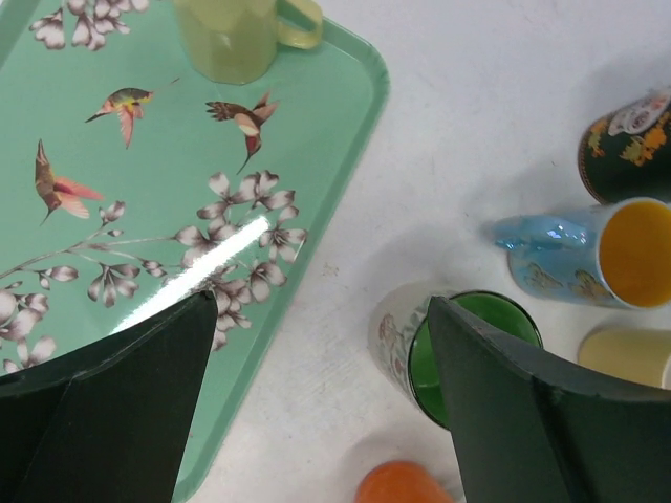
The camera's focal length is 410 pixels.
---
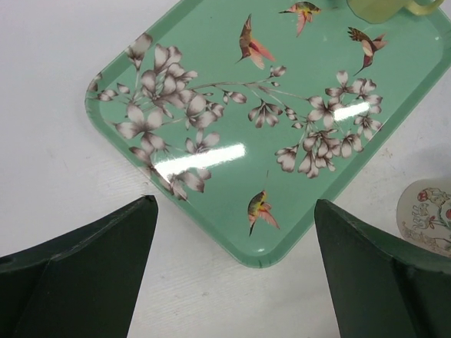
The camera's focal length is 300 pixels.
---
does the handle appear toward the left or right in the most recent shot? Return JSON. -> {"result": "right"}
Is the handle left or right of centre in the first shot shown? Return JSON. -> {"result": "right"}
